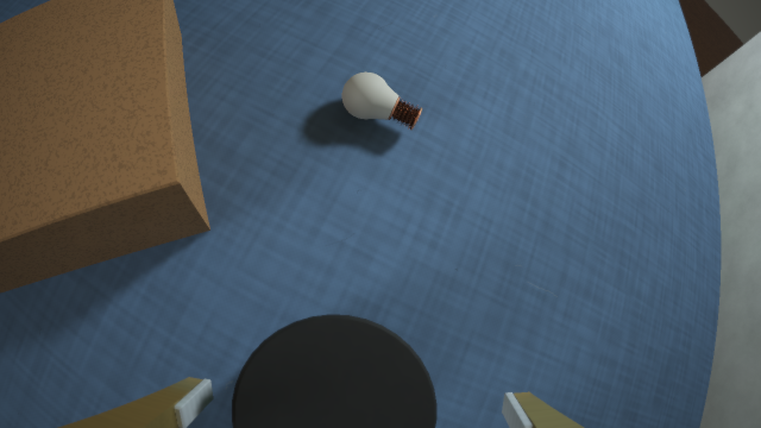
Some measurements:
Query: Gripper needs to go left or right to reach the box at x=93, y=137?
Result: left
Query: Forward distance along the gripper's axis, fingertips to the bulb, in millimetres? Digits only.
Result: 92
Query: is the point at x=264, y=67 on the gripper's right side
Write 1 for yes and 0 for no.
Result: 0
